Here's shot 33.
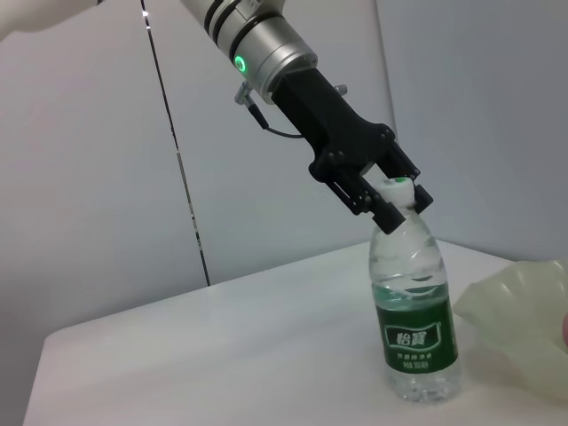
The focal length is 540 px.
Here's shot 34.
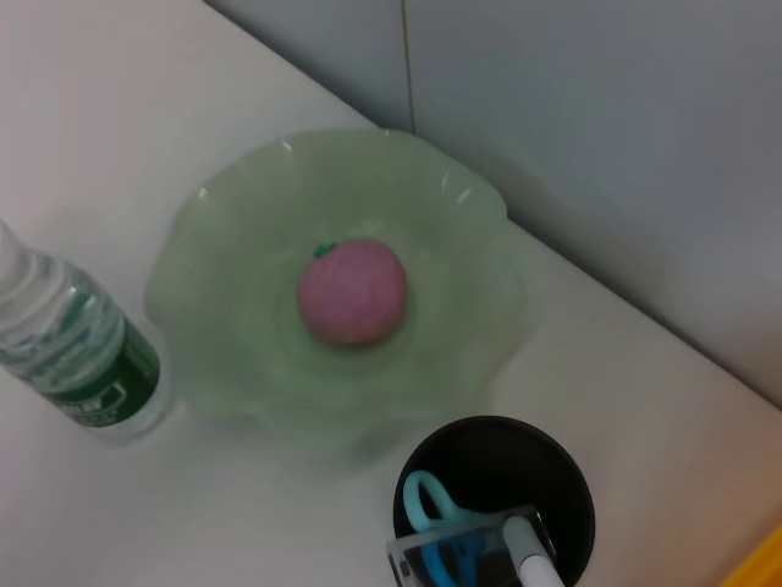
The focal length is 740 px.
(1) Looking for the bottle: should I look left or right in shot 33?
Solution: Right.
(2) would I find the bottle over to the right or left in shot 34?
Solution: Left.
